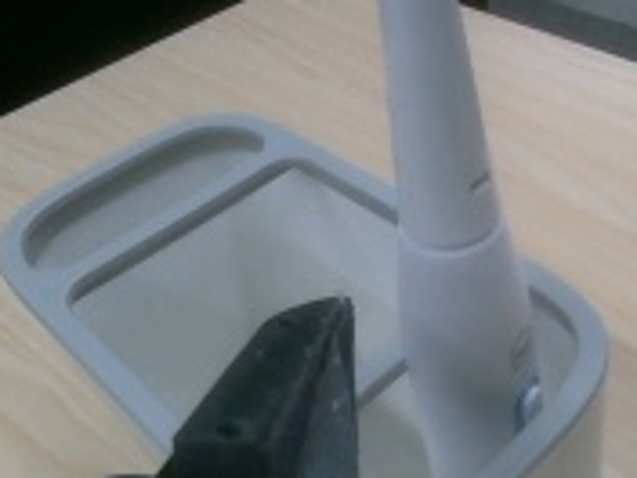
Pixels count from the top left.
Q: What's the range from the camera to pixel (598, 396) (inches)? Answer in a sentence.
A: The z-distance from the camera to pixel (598, 396) is 6 inches.
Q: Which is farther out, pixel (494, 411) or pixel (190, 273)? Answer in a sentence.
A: Depth comparison of pixel (494, 411) and pixel (190, 273): the farther is pixel (190, 273).
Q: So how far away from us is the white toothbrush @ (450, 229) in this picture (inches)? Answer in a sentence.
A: From where the picture was taken, the white toothbrush @ (450, 229) is about 5 inches away.
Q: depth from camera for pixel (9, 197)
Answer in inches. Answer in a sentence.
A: The camera is separated from pixel (9, 197) by 18 inches.
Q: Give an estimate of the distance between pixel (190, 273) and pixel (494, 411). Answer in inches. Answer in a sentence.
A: distance from pixel (190, 273) to pixel (494, 411) is roughly 4 inches
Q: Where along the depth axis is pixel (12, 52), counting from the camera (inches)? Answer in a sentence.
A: The estimated depth of pixel (12, 52) from the camera is 32 inches.
